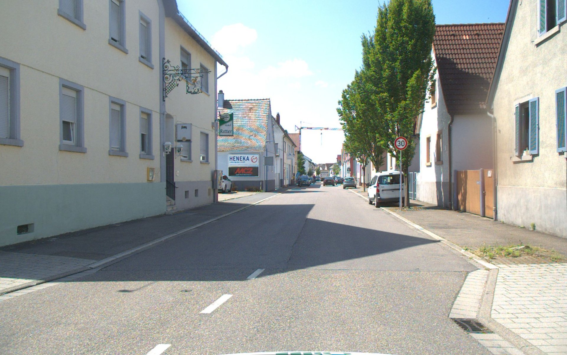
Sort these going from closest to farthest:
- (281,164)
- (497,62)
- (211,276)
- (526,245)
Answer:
(211,276)
(526,245)
(497,62)
(281,164)

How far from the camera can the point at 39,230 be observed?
37.8 feet

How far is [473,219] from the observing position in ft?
54.4

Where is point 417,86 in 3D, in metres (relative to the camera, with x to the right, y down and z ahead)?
(5.62, -3.64, 20.73)

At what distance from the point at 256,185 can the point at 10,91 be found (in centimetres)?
3660

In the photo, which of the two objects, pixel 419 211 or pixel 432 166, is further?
pixel 432 166

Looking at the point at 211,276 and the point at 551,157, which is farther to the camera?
the point at 551,157

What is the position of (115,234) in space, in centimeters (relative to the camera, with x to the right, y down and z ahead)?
(-466, 154, 1285)

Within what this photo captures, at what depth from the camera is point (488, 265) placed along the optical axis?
850 cm

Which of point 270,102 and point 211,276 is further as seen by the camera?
point 270,102

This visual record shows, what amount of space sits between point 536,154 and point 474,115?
336 inches

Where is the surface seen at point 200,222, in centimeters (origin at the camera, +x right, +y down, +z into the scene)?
(-309, 160, 1680)

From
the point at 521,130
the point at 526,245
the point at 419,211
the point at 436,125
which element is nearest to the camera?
the point at 526,245

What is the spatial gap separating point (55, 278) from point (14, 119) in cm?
479

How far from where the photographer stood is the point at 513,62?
1476 centimetres

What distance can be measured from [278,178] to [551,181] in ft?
157

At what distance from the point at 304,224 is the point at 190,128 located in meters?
8.17

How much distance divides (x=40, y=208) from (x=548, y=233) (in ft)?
41.6

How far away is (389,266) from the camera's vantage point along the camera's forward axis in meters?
8.36

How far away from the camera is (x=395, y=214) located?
19.5 m

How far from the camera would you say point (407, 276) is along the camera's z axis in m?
7.52

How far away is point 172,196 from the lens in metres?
21.0

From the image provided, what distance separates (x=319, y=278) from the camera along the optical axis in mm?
7351
